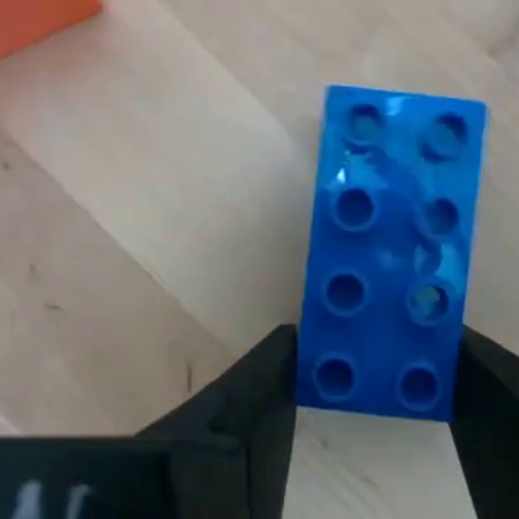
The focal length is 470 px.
How wide is the blue block, for grasping purposes? (Unit: cm)
Answer:
3.0
Report the longest visible dimension of the blue block. (Unit: cm)
Answer:
6.1
Let me know the depth of the blue block. (Unit: cm)
Answer:
8.8
